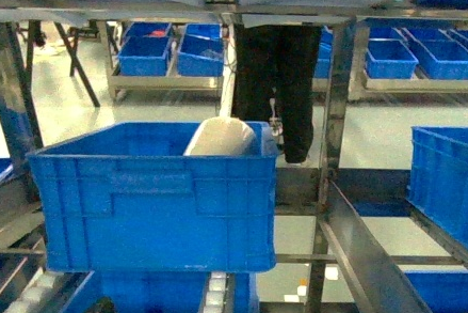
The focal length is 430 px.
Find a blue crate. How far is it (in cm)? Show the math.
Pixel: (130, 205)
Endpoints: (42, 197), (274, 197)
Apparent span = 274 - 42 = 232 px
Real span: about 29.9 cm
Distance = focal length * real span / apparent span = 430 * 29.9 / 232 = 55.4 cm
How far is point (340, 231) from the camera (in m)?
0.802
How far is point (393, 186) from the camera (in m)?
0.986
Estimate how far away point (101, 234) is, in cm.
56.7
